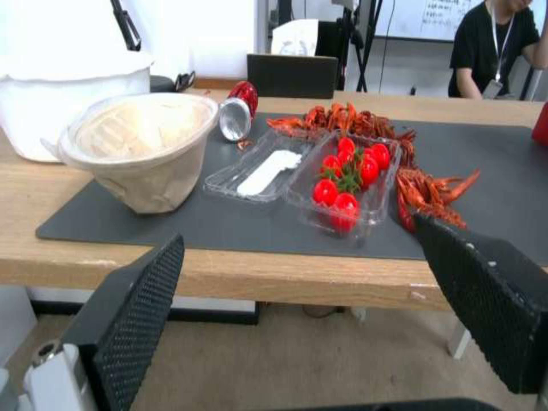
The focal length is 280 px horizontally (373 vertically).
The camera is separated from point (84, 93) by 358 mm.
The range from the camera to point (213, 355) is 1090 mm.
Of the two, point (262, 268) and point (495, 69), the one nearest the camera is point (262, 268).
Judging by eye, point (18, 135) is 379 mm from the camera.
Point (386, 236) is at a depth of 286 mm.
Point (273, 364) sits 1068 mm from the camera.
